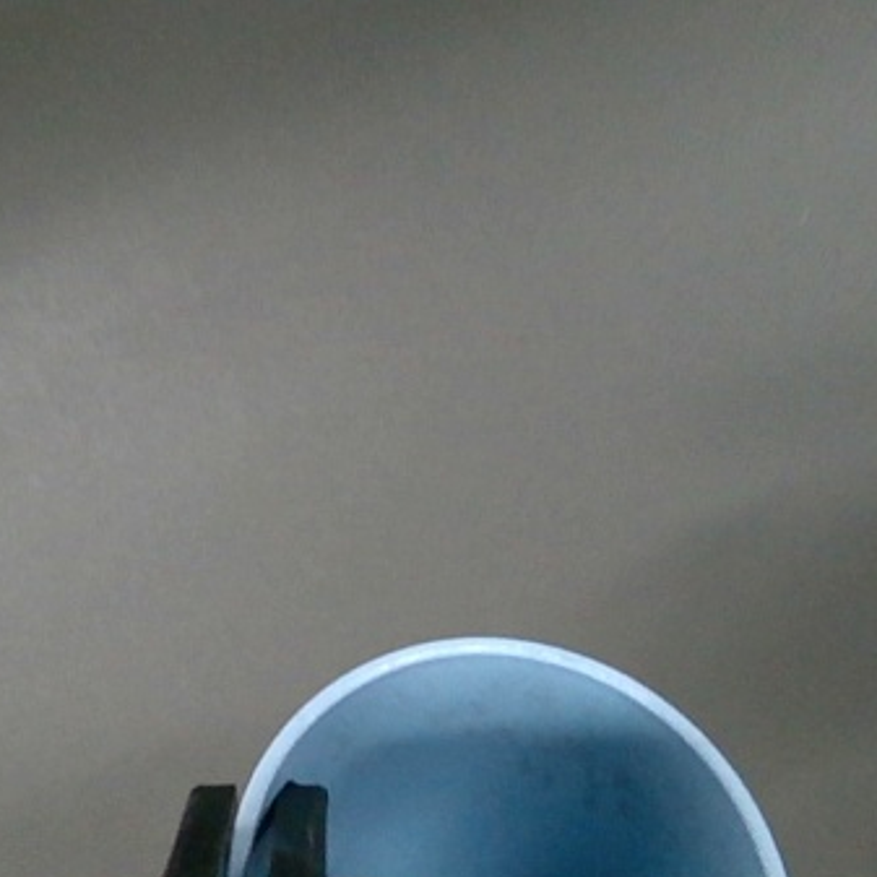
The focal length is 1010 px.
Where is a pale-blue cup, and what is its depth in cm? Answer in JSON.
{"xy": [550, 849], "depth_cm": 18.9}
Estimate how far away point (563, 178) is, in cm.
38.9
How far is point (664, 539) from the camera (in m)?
0.404
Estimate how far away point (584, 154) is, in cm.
38.7
